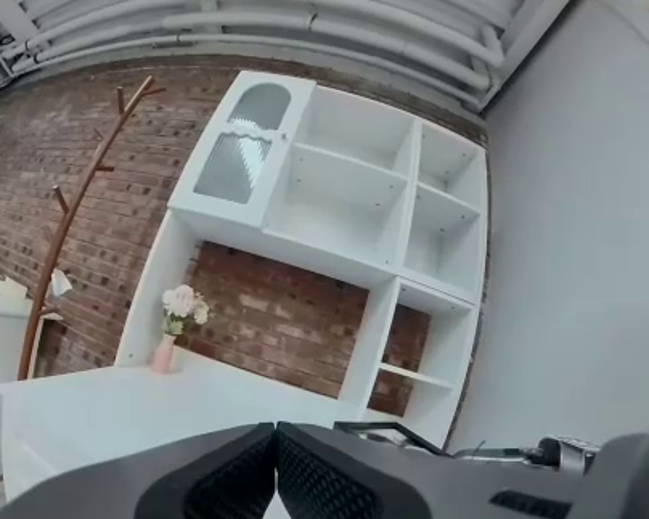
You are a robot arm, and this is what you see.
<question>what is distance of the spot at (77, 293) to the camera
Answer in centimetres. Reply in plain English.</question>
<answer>The range from the camera to the spot at (77, 293) is 77.1 centimetres.</answer>
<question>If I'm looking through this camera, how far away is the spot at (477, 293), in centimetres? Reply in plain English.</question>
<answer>Measured from the camera, the spot at (477, 293) is 73.6 centimetres away.</answer>
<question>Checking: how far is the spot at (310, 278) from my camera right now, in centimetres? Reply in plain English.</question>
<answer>The distance from the camera to the spot at (310, 278) is 97.4 centimetres.</answer>
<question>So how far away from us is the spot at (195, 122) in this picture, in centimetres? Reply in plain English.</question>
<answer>The distance between the lens and the spot at (195, 122) is 111.9 centimetres.</answer>
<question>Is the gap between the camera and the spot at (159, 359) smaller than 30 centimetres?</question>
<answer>No</answer>
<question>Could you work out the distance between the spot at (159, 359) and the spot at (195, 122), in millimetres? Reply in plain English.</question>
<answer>Between the spot at (159, 359) and the spot at (195, 122), the distance is 1187 millimetres.</answer>
